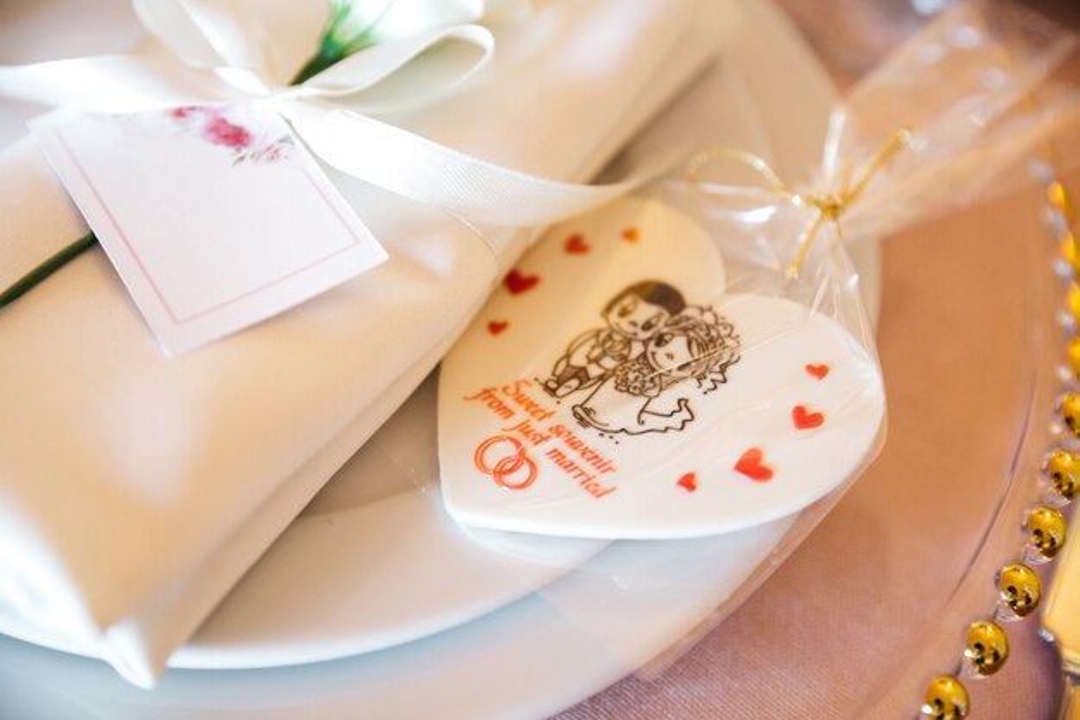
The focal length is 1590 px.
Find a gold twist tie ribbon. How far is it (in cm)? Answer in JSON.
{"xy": [815, 201], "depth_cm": 33.0}
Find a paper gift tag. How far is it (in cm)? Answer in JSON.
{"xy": [646, 392], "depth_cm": 30.3}
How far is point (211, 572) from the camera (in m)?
0.270
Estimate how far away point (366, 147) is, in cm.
30.1
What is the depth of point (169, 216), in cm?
29.4
